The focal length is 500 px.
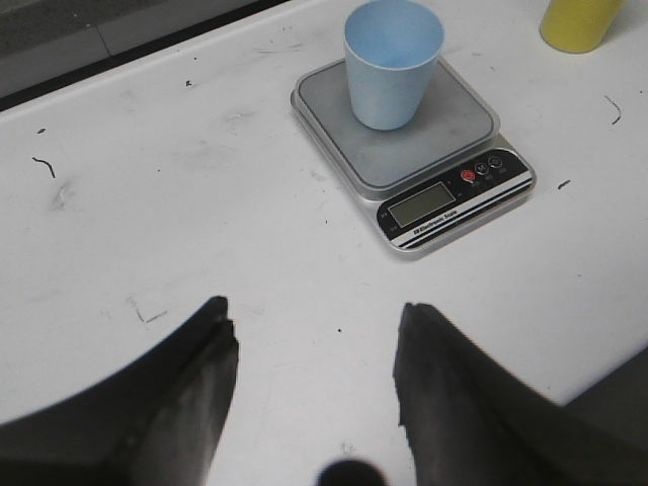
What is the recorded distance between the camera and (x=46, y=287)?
0.403 meters

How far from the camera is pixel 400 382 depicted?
12.0 centimetres

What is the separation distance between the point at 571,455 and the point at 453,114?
40.1cm

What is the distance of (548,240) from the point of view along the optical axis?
417 millimetres

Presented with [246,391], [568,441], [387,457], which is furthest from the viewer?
[246,391]

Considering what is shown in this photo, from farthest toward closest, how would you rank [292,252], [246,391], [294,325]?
[292,252]
[294,325]
[246,391]

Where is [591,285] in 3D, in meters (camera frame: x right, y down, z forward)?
(0.212, 0.051, 0.397)

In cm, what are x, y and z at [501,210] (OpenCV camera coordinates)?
(15.1, -0.9, 42.6)

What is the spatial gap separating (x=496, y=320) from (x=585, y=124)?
0.226 meters

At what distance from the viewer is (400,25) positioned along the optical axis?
39.9 centimetres

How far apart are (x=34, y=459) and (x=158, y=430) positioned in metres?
0.017

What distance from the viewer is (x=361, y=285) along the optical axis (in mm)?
399

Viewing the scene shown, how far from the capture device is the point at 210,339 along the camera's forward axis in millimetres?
98

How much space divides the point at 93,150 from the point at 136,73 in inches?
4.03

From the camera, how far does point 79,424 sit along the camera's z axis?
0.219 ft

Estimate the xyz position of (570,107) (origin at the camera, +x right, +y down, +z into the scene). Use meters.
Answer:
(0.240, -0.110, 0.488)

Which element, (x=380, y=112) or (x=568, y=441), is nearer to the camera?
(x=568, y=441)

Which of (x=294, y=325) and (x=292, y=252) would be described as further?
(x=292, y=252)

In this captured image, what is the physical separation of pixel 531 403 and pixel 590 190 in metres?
0.418

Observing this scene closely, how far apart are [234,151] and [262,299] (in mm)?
152

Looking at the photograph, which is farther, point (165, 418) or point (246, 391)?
point (246, 391)

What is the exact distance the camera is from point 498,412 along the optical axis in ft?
0.246

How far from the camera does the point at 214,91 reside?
0.506 m
